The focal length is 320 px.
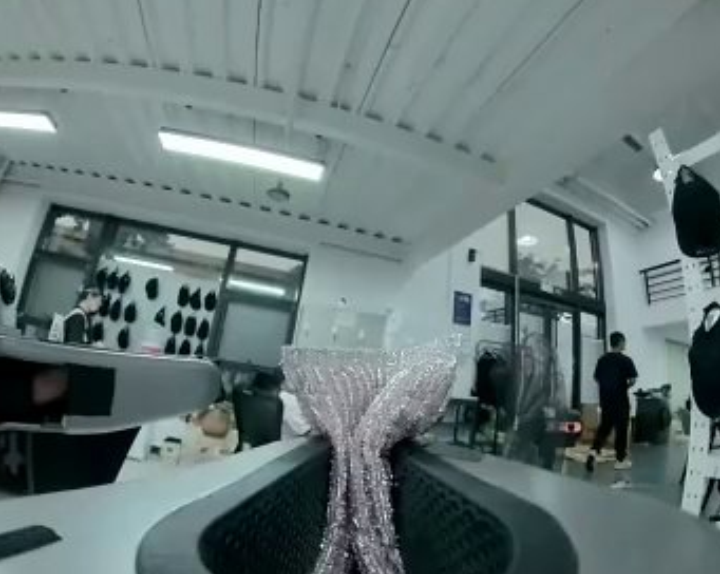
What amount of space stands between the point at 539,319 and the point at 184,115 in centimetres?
532.5

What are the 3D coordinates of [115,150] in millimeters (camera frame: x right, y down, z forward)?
(-2444, -1348, 2559)

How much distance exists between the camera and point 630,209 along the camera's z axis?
16.996ft

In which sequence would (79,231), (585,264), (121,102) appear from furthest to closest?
(585,264) > (79,231) > (121,102)

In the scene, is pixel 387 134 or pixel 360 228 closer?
pixel 387 134

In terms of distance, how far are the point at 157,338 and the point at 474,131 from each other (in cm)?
355.8

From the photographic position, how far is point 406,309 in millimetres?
3788

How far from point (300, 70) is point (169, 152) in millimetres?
1670

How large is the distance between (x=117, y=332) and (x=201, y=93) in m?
2.775

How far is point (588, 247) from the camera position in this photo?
554.0 cm

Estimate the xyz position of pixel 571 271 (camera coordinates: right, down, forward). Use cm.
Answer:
(388.4, -28.1, 520.2)

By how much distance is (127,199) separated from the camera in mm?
3115

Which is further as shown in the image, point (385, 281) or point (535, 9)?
point (385, 281)

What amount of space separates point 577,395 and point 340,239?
4.685 meters

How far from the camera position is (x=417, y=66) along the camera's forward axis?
1.617m

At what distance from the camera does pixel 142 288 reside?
3249mm

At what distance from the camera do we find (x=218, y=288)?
3518 mm

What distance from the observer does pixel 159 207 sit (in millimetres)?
3208

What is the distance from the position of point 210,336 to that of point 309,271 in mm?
1351

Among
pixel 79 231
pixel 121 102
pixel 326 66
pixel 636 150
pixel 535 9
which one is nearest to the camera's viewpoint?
pixel 535 9

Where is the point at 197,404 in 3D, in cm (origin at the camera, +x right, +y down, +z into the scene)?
(-7.4, 5.3, 13.1)

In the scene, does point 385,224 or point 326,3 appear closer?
point 326,3

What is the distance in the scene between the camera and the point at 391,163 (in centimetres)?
250.0
